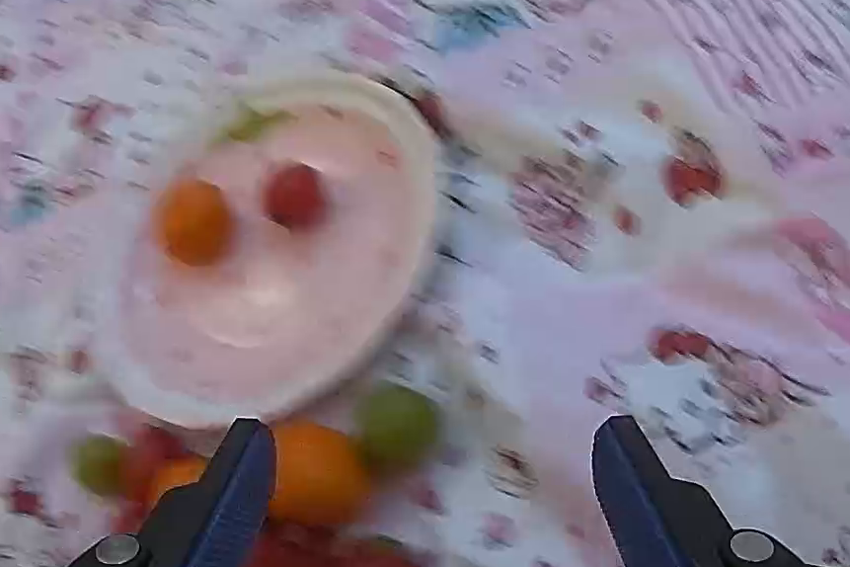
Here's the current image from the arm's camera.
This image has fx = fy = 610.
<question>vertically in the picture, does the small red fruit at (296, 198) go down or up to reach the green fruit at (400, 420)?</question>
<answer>Down</answer>
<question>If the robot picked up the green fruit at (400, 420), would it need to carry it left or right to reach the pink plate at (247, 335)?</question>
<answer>Left</answer>
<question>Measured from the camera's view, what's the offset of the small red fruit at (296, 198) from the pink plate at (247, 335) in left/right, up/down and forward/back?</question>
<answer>Right: 2.4 centimetres, up: 6.6 centimetres and forward: 0.3 centimetres</answer>
